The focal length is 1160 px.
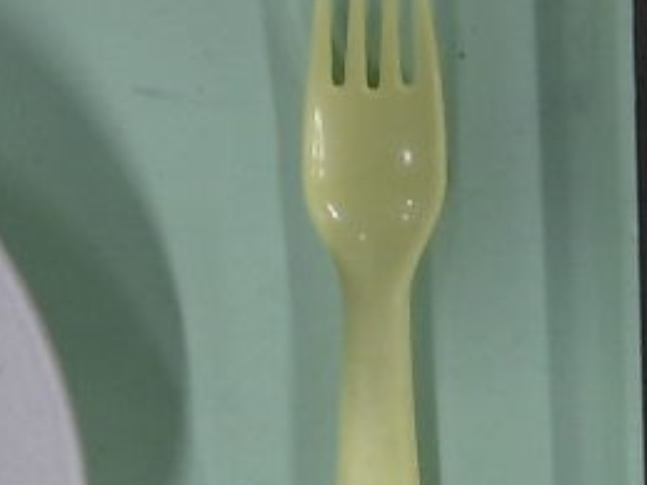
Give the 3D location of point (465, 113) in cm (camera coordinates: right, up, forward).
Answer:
(2.6, 2.3, 20.8)

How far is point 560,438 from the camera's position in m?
0.218

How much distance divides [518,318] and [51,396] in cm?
8.5

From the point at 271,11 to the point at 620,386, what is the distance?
9.4cm

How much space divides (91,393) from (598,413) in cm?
9.5

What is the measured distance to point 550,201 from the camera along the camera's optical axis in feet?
0.690

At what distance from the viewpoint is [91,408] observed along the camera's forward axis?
8.58 inches

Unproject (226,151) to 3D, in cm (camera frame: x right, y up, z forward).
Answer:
(-1.8, 1.6, 21.0)

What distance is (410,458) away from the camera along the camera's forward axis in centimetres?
21.6

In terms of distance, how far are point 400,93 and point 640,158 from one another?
0.150 ft

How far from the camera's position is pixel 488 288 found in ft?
0.701

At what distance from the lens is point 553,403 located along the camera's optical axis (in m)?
0.217

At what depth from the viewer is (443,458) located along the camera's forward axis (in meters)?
0.220

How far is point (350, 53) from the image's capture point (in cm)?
20.4

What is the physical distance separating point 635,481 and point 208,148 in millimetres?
99

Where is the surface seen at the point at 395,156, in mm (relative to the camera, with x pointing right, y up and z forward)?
(13, 15, 203)

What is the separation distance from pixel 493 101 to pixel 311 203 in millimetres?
37

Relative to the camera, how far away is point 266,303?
0.215 meters
